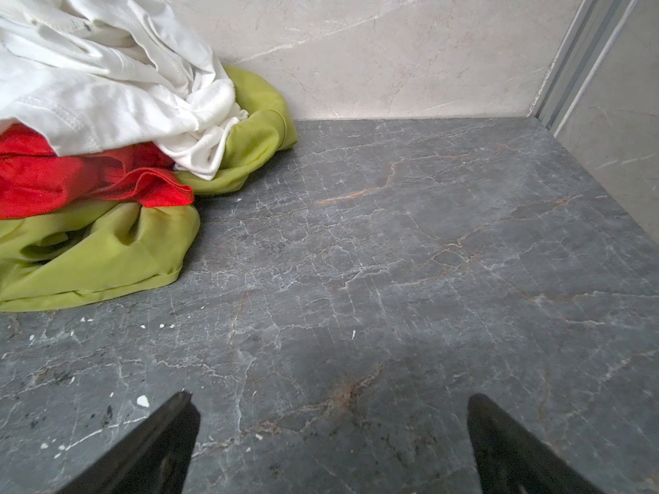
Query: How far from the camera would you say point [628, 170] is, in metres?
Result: About 0.311 m
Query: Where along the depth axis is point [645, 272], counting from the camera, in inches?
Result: About 8.5 in
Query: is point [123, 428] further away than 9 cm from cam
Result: Yes
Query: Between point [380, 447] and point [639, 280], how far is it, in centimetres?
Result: About 23.4 cm
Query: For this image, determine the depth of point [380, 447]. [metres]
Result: About 0.150 m
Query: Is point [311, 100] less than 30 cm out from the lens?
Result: No
